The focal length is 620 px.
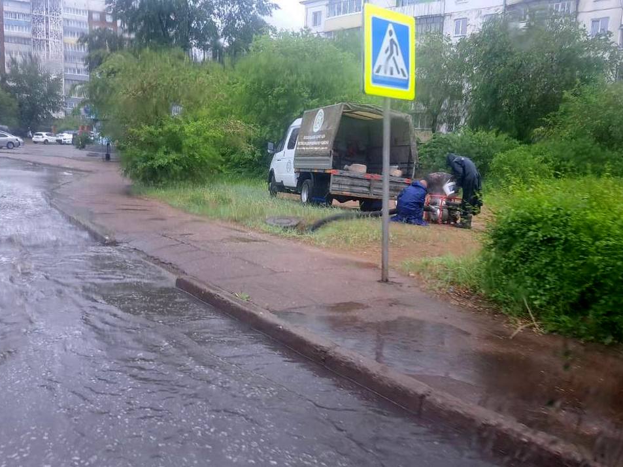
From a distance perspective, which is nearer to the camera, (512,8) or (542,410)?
(542,410)

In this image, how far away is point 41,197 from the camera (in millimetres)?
17019

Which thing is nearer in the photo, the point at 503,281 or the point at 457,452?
the point at 457,452

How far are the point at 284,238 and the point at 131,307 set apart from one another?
440cm

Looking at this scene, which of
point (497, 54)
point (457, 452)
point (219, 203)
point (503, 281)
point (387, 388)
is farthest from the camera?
point (497, 54)

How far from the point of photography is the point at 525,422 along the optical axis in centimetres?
384

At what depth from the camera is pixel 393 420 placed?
13.5 ft

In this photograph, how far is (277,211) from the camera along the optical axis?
1318cm

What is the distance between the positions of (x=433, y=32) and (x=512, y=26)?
498cm

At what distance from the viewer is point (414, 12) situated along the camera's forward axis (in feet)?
141

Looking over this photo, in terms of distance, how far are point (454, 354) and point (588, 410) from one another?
1.22m

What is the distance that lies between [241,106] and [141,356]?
2130 cm

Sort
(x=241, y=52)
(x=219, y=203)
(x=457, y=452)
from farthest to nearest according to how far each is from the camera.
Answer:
(x=241, y=52), (x=219, y=203), (x=457, y=452)

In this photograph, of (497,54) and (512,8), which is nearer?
(497,54)

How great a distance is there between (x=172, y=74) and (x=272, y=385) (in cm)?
1595

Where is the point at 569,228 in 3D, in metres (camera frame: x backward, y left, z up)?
(-5.45, -2.27, 0.05)

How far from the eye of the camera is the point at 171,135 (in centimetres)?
1832

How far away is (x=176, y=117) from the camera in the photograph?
18.5 meters

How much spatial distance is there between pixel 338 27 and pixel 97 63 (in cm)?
1830

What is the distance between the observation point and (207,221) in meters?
12.7

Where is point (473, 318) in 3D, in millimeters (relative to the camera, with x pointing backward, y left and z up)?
(-6115, -1604, -841)

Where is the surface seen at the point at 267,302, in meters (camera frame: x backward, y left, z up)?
(-6.48, 0.47, -0.72)

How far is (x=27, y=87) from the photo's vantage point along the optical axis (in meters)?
70.5
